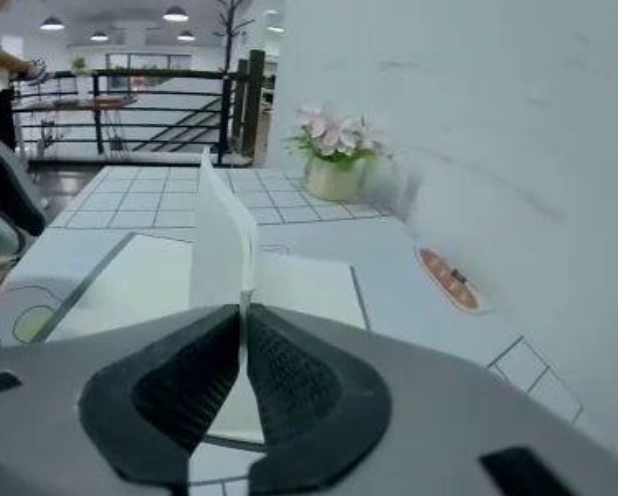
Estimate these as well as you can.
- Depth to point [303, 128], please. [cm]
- Point [303, 128] sits about 42 cm away.
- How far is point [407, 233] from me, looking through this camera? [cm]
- Depth: 45 cm.
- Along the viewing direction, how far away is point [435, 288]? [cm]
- It's 35 cm away.
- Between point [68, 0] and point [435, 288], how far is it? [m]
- About 6.05 m.
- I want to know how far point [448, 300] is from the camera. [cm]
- 33 cm.
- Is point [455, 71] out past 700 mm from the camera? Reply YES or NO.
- NO.
